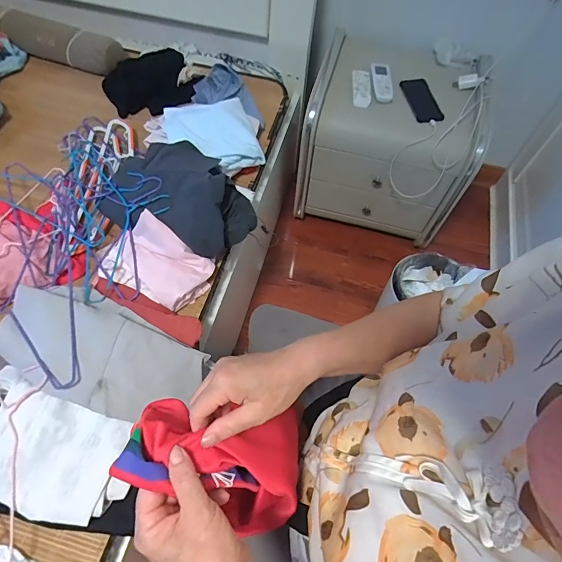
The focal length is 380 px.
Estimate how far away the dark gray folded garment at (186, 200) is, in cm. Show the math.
Edges: (121, 162), (243, 240)
Actual size ≈ 31.3 cm
Size in the image = √((243 − 121)² + (240 − 162)²) = 145 px
Depth = focal length × actual size ÷ size in the image = 380 × 31.3 ÷ 145 = 82.0 cm
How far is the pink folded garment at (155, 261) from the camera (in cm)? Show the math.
Edges: (118, 239), (196, 299)
Actual size ≈ 19.8 cm
Size in the image = √((196 − 118)² + (299 − 239)²) = 98 px
Depth = focal length × actual size ÷ size in the image = 380 × 19.8 ÷ 98 = 76.8 cm
